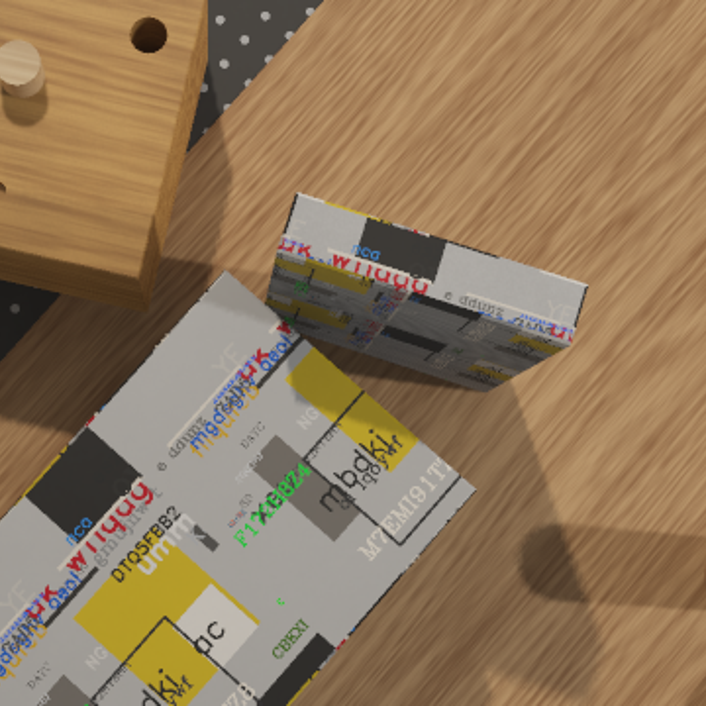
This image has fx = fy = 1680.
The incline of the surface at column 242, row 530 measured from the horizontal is 0°.
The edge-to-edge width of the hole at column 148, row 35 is 0.011 meters.
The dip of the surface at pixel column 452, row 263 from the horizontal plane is 0°.
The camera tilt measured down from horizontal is 82°.
